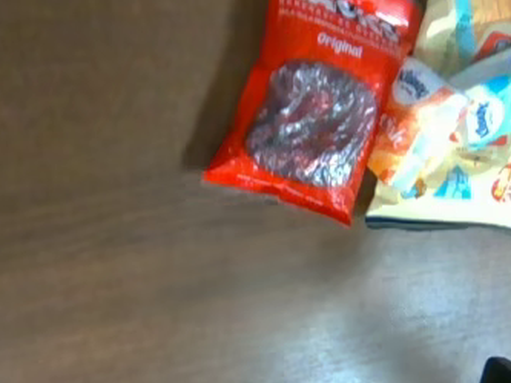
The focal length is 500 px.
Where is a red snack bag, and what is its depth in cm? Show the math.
Position in the image: (342, 22)
Edge pixels: (259, 59), (383, 100)
Size in pixels = √((383 - 259)² + (100 - 59)²) = 131 px
True size ≈ 8.4 cm
Distance = focal length × true size / size in pixels = 500 × 8.4 / 131 = 32.1 cm
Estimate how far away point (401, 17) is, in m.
0.338
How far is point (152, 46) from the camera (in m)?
0.317
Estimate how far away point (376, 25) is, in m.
0.325
